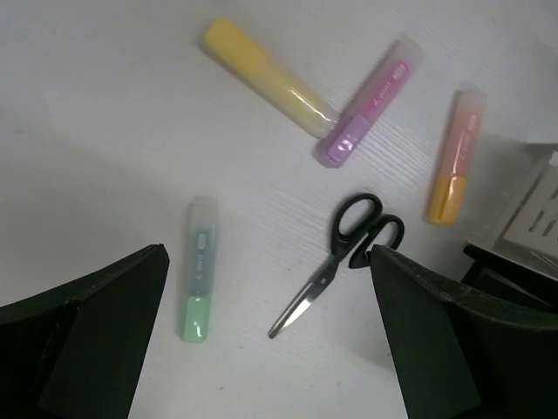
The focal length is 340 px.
Question: From the camera's view, which way should the green highlighter near (204,209) not be slid if it is meant to get closer to the orange highlighter near (448,191) sideways: right or left?
A. left B. right
Answer: A

Question: Always grabbing the rightmost remaining item in view, which of the green highlighter near (204,209) or the scissors gets picked second?
A. the green highlighter B. the scissors
Answer: A

Question: If the two vertical halves of the frame changed places, would the scissors be found to the right of the centre line?
A. no B. yes
Answer: A

